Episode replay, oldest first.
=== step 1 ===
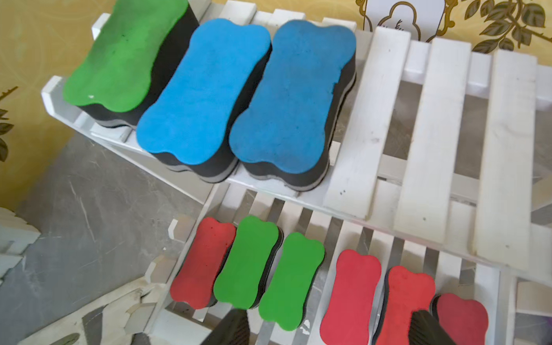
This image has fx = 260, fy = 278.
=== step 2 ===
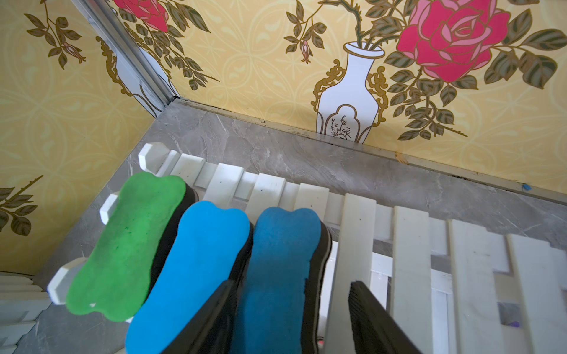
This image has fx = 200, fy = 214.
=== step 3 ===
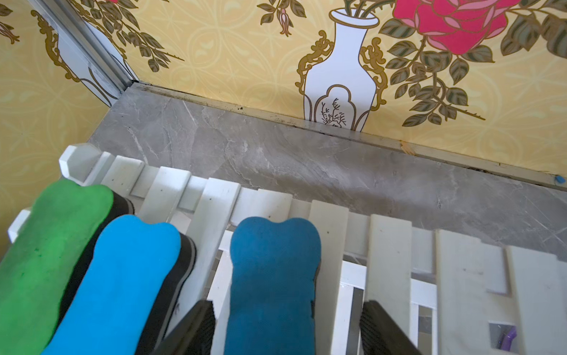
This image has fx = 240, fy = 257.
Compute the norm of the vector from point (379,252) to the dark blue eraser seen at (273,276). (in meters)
0.054
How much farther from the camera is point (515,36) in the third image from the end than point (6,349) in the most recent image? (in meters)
0.249
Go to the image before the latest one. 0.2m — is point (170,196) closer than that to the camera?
Yes
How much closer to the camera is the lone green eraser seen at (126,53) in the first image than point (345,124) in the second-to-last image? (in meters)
0.332
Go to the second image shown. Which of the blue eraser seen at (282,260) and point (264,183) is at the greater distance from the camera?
point (264,183)
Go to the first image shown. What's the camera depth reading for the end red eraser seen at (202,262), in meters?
0.251
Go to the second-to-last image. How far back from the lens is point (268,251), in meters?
0.099
